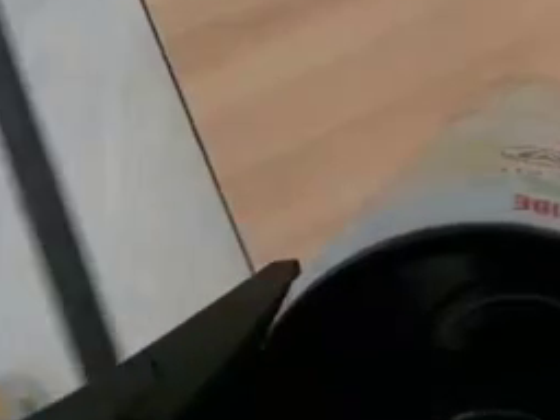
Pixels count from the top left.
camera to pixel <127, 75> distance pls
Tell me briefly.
In camera coordinates, pixel <127, 75> has a depth of 393 mm.
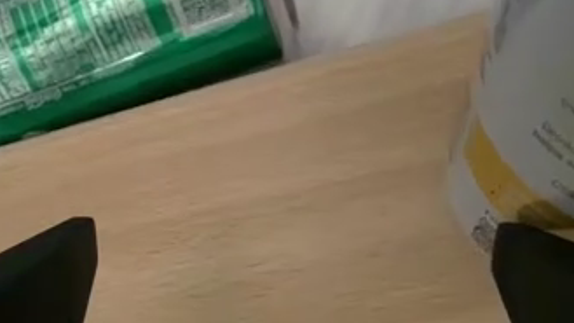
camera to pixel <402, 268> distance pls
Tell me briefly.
In camera coordinates, pixel <402, 268> has a depth of 156 mm.
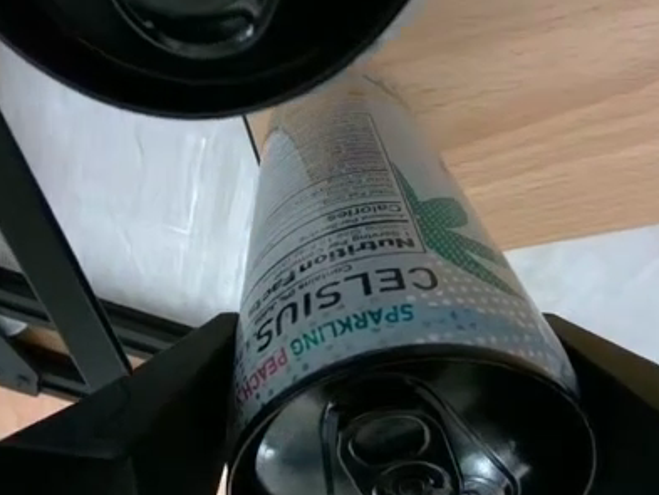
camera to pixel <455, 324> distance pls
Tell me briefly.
In camera coordinates, pixel <455, 324> has a depth of 69 mm.
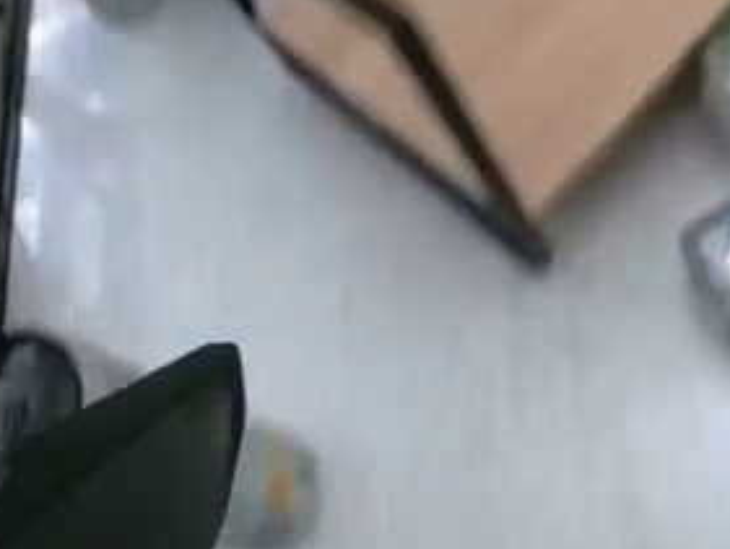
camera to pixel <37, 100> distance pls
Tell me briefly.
In camera coordinates, pixel <37, 100> has a depth of 560 mm.
